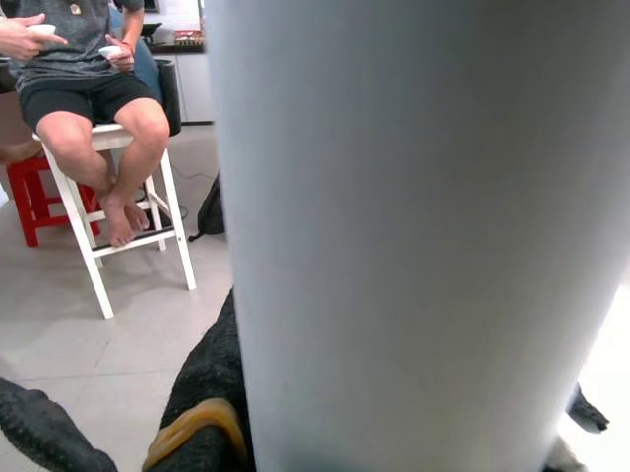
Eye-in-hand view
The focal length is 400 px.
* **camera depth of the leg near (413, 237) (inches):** 2.0
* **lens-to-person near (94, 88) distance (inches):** 43.7
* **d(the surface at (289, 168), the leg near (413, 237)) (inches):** 0.7
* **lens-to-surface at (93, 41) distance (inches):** 43.1
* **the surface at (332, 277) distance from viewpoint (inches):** 2.2
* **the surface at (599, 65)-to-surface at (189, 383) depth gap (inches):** 1.0
